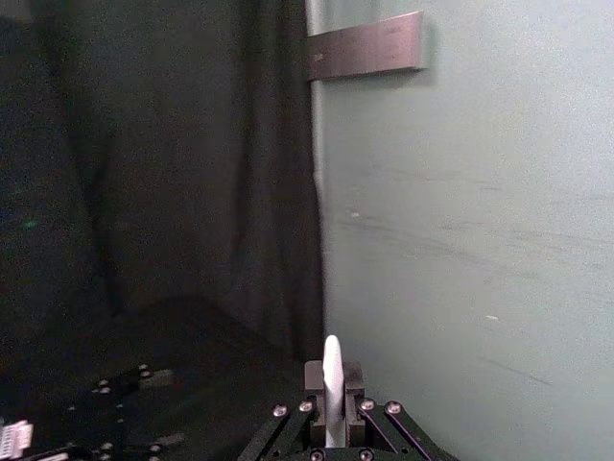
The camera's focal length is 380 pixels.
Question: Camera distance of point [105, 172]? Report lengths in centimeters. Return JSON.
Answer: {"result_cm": 72.2}

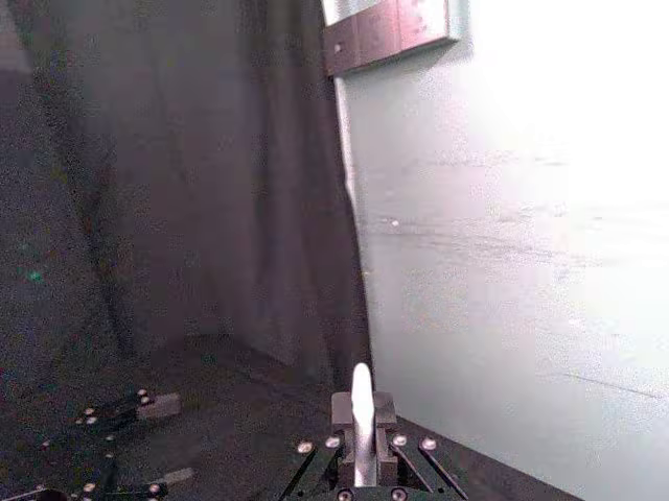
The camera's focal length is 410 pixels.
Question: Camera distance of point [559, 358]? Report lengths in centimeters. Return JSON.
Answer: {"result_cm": 64.6}

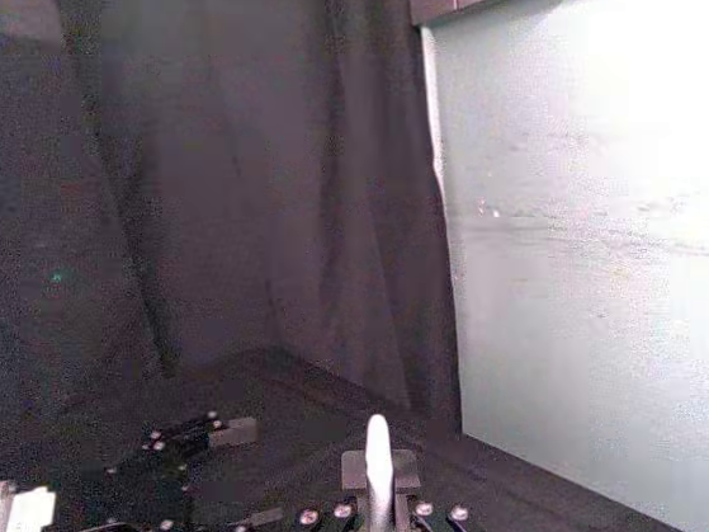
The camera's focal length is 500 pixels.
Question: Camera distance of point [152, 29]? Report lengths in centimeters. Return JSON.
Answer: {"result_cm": 66.3}

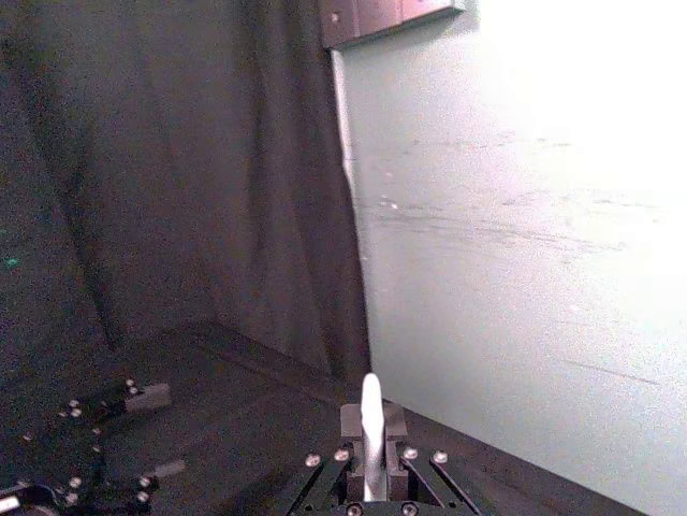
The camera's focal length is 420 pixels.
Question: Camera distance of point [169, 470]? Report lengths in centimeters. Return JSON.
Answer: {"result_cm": 29.6}

